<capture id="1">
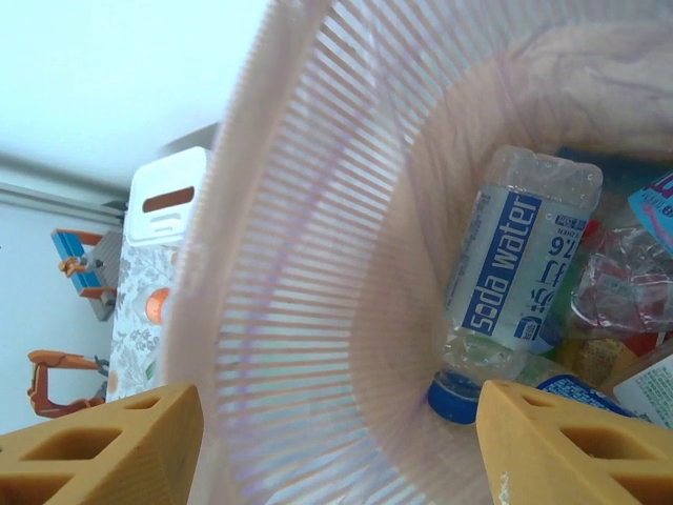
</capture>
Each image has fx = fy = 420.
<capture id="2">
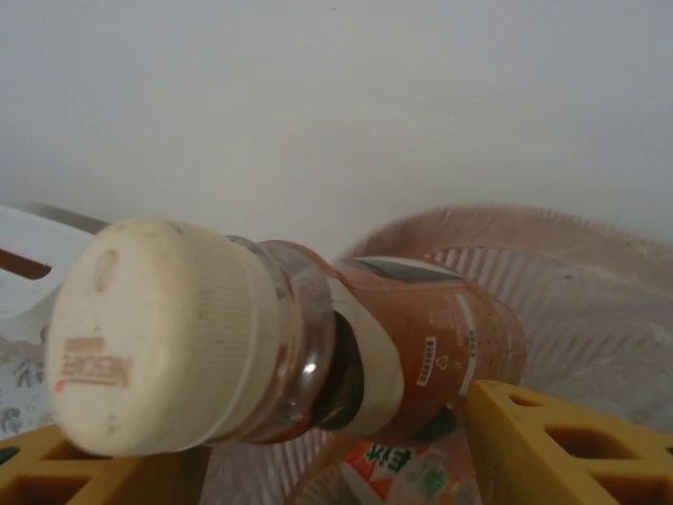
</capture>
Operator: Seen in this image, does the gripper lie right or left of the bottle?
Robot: right
